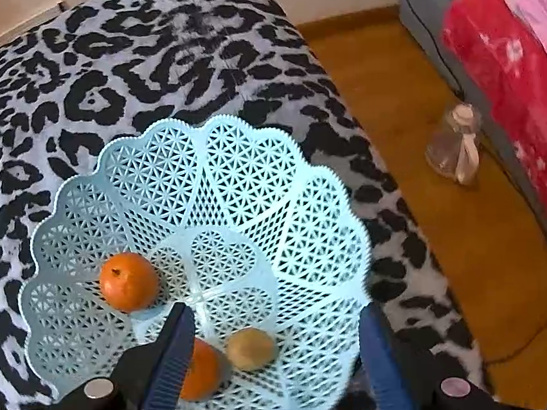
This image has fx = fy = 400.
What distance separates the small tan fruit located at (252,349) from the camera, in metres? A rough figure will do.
About 0.22 m from the camera.

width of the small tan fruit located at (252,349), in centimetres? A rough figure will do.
3 cm, roughly.

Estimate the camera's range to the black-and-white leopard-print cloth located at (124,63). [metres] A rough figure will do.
That's 0.36 m.

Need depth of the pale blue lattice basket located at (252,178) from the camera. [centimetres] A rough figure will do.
I'd say 27 cm.

